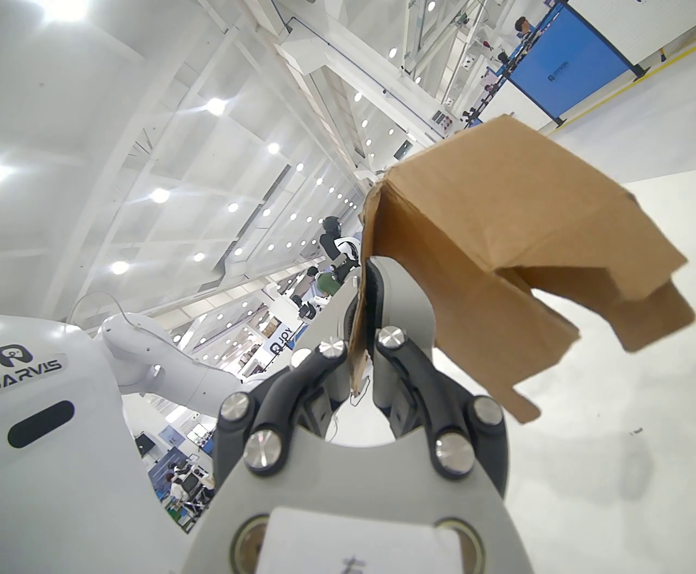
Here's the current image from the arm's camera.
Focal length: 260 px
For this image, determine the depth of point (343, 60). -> 356.5 cm.
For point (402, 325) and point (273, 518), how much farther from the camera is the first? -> 4.9 cm.
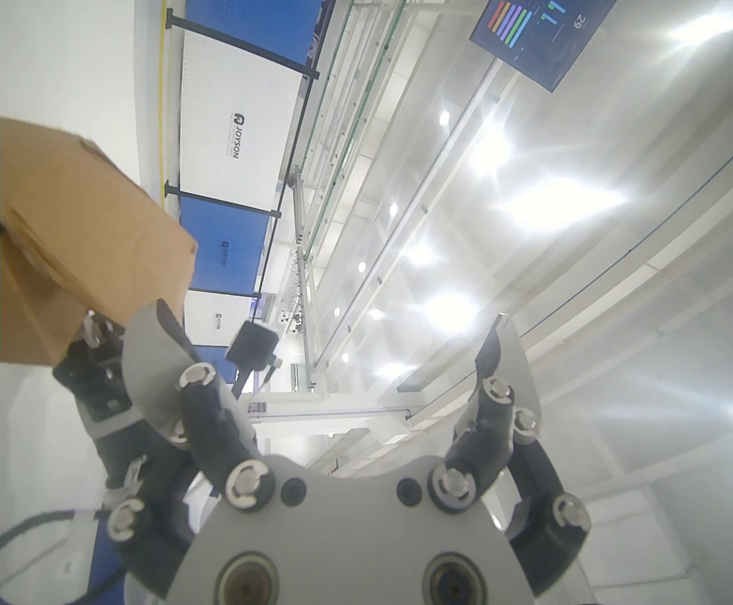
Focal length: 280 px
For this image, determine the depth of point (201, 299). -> 388.4 cm.
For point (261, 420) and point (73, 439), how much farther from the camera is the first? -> 550.3 cm.
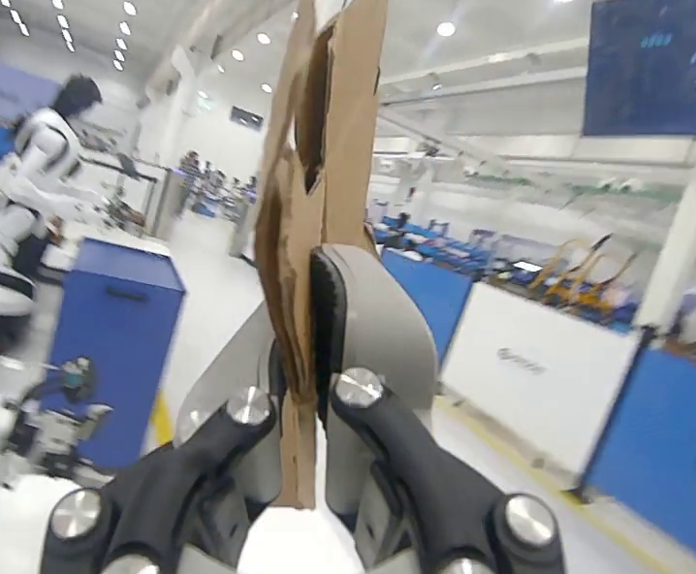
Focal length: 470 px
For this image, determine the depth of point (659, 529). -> 277.8 cm.
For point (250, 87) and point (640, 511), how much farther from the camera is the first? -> 380.1 cm.
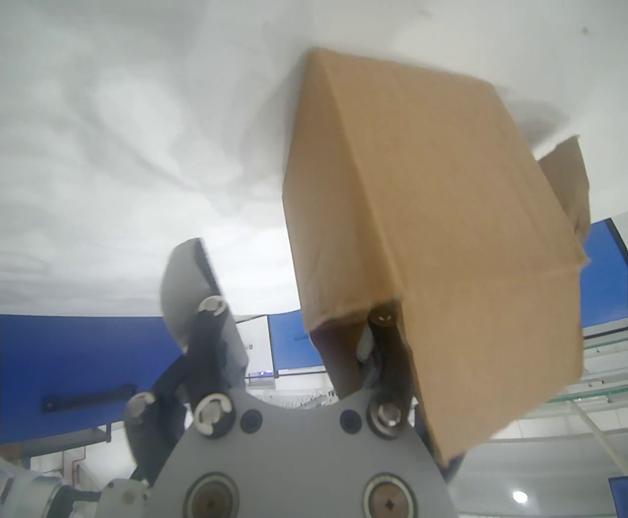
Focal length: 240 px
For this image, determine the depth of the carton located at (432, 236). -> 6.0 cm.
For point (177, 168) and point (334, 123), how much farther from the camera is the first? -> 4.1 cm.
